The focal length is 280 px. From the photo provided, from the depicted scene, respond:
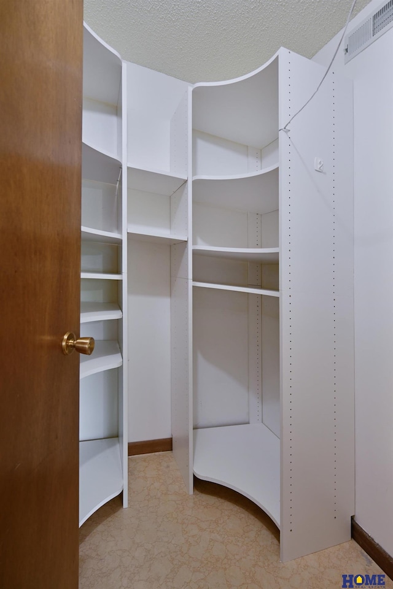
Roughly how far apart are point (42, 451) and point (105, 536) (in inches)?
42.1

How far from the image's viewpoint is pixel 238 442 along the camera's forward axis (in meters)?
1.84

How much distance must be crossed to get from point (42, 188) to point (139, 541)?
4.96 feet

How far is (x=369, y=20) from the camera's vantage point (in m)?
1.27

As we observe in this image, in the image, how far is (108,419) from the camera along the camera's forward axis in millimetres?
1811

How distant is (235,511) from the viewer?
148 centimetres

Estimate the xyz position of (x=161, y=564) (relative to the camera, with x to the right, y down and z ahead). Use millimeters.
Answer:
(-144, 1124, 1184)

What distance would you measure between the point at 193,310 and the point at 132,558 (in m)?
1.29

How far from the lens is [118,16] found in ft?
4.75

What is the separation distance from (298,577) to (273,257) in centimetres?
144

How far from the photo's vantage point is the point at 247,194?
1.70 m

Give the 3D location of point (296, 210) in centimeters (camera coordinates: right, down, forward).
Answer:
(43, -36, 122)

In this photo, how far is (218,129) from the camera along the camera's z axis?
6.22ft

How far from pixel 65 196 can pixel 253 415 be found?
6.33ft

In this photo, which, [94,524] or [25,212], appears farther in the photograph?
[94,524]

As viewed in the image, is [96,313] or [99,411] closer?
[96,313]

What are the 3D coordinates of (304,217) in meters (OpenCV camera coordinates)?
(0.47, -0.34, 1.24)

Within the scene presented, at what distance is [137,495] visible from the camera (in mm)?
1558

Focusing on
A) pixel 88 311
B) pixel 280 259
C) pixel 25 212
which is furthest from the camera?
pixel 88 311

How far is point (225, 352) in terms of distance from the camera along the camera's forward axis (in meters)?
2.04

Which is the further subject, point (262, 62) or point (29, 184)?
point (262, 62)

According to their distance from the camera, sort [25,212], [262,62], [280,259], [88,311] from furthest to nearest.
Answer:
[262,62] > [88,311] > [280,259] > [25,212]

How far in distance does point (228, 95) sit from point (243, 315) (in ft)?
4.43
